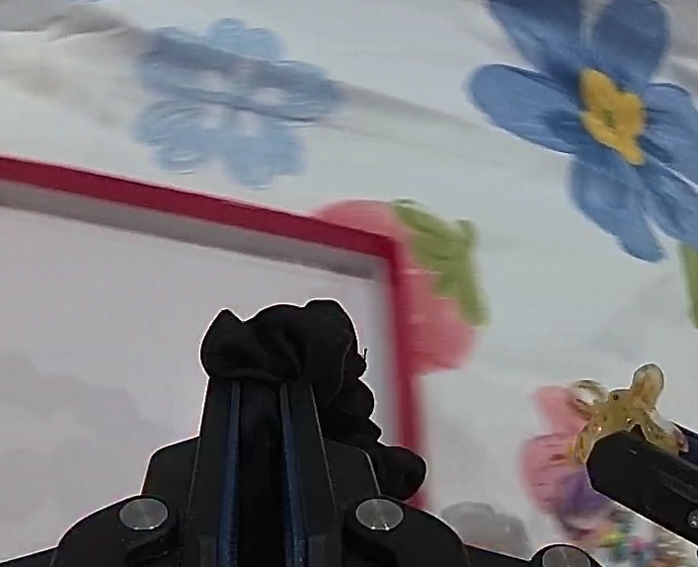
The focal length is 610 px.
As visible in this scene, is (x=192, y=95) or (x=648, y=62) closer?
(x=192, y=95)

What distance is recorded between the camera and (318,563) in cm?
6.8

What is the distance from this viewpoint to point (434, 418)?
26.4 cm

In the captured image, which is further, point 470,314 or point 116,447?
point 470,314

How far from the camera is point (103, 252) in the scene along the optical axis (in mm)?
249

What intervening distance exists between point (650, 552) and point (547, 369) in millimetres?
113

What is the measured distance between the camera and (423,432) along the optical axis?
0.259 metres

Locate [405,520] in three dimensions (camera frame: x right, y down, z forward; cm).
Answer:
(0.8, 3.1, 7.5)

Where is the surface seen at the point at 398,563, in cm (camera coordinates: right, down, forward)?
(0.7, 3.3, 6.6)

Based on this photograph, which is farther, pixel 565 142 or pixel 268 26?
pixel 565 142

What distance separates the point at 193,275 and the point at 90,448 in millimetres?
91

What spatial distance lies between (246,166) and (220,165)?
14 millimetres

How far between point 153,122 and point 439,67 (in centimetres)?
19.2

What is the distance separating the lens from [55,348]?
21.9cm

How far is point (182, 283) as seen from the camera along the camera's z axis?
25.8 centimetres

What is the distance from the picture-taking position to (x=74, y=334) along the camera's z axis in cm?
22.5

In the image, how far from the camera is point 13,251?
23.2cm

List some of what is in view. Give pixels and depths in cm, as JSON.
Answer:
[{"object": "floral bedsheet", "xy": [384, 8], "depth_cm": 37.5}]
